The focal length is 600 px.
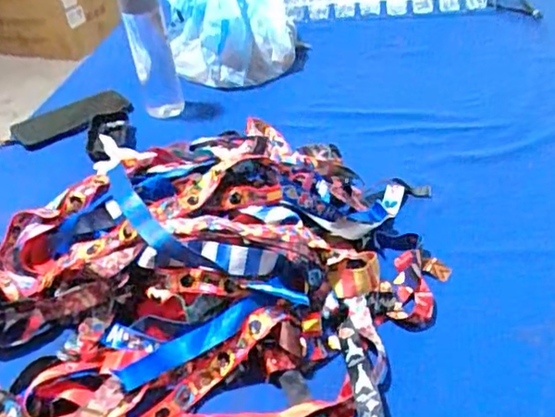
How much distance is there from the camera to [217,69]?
98.7cm

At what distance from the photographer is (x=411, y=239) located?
0.64 meters

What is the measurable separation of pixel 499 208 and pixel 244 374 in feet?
1.15

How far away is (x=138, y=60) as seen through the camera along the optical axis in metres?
0.94

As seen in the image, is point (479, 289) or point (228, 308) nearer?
point (228, 308)

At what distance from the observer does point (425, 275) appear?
60.4cm

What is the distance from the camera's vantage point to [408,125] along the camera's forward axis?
84.8cm

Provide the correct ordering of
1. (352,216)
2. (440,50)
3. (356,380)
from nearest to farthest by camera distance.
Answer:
(356,380) → (352,216) → (440,50)

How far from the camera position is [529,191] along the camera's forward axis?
2.295ft

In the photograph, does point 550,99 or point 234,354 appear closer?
point 234,354

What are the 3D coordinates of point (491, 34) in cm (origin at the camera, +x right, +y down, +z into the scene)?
(39.3, -31.9, 106.3)

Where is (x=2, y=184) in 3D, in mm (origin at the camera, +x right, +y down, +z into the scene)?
(-403, -37, 930)

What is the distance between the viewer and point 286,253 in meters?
0.55

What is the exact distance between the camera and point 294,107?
929 mm

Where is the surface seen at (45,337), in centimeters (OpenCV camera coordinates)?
(-22.4, 12.4, 61.5)

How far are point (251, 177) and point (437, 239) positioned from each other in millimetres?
221

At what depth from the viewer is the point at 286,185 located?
23.73 inches

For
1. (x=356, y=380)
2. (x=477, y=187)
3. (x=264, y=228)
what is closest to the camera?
(x=356, y=380)

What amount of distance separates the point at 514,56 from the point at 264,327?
71.8 cm

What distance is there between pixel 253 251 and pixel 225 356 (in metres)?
0.09

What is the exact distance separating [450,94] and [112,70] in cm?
53.4

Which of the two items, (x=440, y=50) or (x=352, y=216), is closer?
(x=352, y=216)

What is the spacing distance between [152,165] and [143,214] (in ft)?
0.38
